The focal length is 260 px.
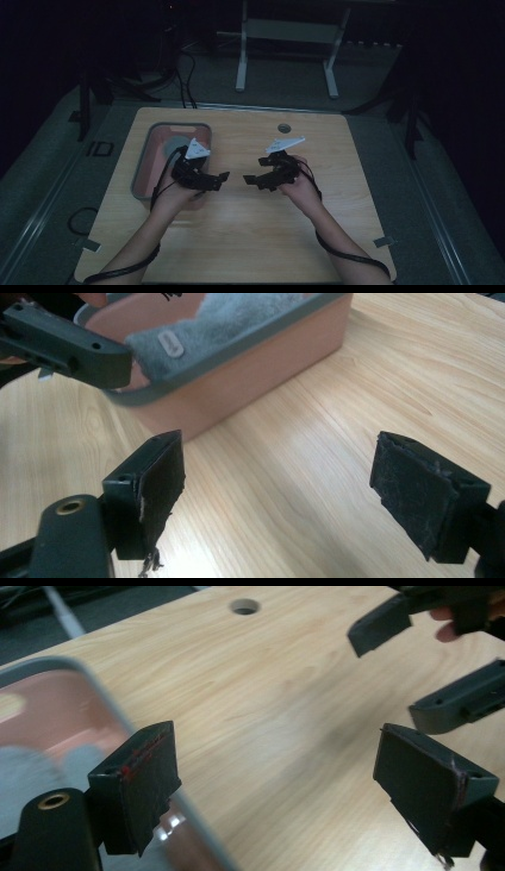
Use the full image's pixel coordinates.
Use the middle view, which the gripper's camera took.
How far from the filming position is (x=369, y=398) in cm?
26.3

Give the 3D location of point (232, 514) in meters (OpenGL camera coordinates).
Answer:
(-0.016, -0.068, -0.221)

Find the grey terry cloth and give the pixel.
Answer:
(226, 323)

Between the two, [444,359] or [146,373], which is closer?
[146,373]

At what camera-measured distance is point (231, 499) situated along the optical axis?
0.749 feet

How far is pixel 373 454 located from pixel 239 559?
145mm

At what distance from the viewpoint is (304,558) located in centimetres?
19.3

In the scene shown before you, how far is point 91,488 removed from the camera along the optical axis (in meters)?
0.258

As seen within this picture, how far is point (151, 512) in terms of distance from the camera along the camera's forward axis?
7.2 centimetres

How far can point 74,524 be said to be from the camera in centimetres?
5.5

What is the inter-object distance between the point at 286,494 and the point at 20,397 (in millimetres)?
393

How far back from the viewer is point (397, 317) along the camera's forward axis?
324 millimetres

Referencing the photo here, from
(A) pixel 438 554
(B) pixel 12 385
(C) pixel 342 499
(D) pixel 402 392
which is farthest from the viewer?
(B) pixel 12 385

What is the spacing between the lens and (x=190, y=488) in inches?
9.49

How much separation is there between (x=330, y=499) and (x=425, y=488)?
5.86 inches

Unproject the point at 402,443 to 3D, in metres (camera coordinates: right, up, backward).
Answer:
(0.048, -0.003, -0.083)

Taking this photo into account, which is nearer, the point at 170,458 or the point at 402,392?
the point at 170,458

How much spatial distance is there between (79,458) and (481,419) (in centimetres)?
40.0
